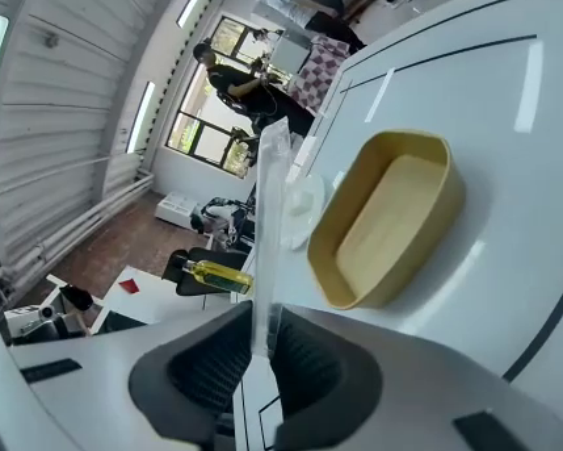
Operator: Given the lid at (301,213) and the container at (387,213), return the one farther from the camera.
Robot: the lid
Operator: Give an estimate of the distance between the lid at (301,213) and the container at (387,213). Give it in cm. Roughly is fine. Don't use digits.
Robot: twenty centimetres
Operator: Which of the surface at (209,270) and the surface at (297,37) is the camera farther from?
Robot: the surface at (297,37)
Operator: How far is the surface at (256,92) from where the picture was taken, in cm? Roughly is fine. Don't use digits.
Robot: one hundred seventy-six centimetres
